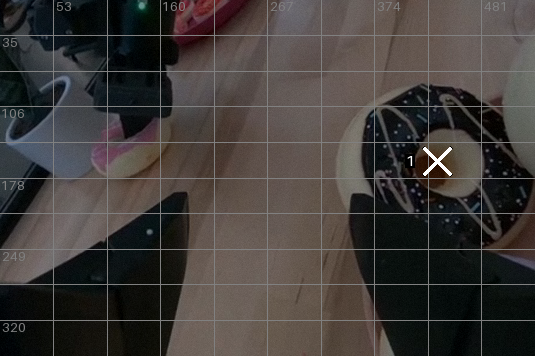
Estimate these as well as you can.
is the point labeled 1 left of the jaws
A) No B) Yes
A
